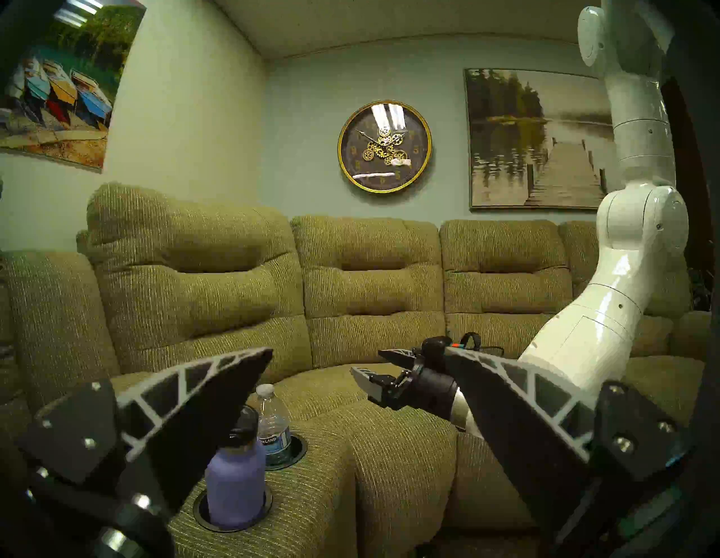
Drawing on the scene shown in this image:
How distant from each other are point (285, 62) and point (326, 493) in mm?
2496

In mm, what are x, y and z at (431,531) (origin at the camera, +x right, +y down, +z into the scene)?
(188, 652, 595)

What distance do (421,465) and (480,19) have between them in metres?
2.281

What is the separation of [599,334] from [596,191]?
1687mm

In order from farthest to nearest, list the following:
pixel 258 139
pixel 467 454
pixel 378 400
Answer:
1. pixel 258 139
2. pixel 467 454
3. pixel 378 400

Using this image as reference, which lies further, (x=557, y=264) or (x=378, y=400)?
(x=557, y=264)

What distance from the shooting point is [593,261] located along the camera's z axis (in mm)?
1104

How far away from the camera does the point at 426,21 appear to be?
58.00 inches

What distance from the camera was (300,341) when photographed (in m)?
1.032

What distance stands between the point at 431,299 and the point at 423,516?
849 millimetres

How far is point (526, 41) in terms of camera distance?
4.662 feet

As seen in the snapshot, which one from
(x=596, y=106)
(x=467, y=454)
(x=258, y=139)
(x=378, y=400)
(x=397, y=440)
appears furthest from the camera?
(x=258, y=139)

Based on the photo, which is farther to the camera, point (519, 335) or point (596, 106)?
point (596, 106)

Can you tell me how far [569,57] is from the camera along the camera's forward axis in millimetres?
1358

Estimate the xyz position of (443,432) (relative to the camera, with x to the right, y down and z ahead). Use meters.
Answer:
(0.219, 0.396, 0.663)

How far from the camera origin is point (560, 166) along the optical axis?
144.2 centimetres

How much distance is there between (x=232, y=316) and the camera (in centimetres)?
86.0

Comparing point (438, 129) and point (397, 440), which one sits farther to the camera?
point (438, 129)

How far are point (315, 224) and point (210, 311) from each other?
60.0cm

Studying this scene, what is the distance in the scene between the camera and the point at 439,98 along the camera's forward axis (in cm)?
160.9

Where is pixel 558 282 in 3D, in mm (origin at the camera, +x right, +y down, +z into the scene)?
(897, 24, 1140)

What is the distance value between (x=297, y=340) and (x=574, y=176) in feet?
5.784

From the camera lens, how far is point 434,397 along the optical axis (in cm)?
36.0
